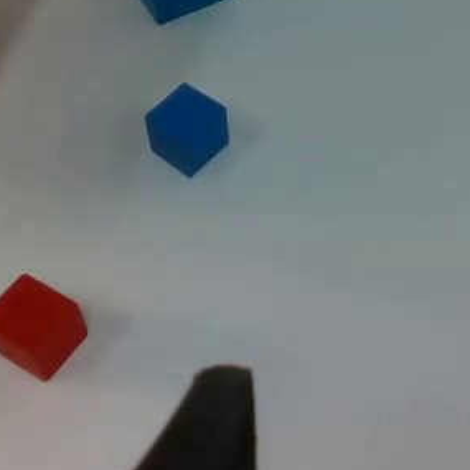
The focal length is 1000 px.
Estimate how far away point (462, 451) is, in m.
0.40
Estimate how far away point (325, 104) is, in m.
0.53
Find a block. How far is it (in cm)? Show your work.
Location: (37, 325)
Opposite edges: (0, 296), (69, 355)
Size in the image = sqrt((69 - 0)^2 + (355 - 296)^2) = 91 px
Real size: about 3.8 cm
Depth = focal length * real size / size in the image = 1000 * 3.8 / 91 = 41.8 cm
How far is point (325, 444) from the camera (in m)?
0.41
